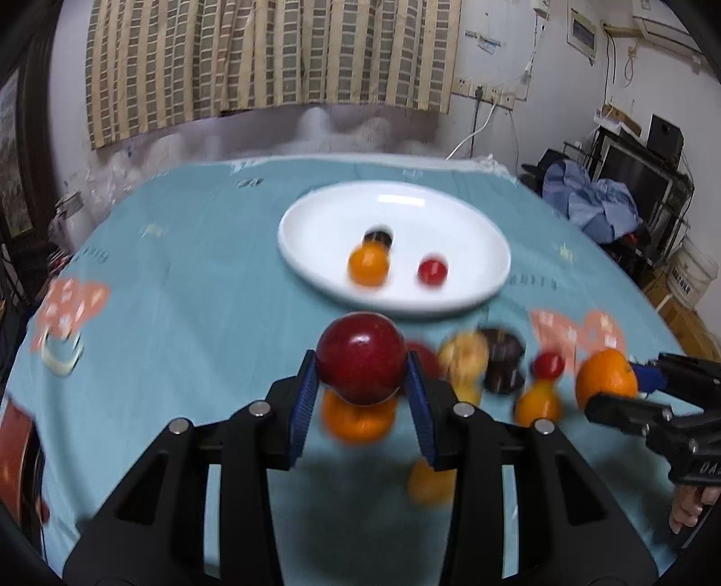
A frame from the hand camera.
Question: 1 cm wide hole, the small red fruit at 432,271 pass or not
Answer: nope

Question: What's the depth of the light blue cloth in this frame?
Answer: approx. 25.6 cm

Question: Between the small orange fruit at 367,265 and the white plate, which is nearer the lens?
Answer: the small orange fruit

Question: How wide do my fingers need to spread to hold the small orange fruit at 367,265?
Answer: approx. 3.5 cm

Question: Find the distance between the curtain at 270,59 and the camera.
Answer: approx. 60.2 cm

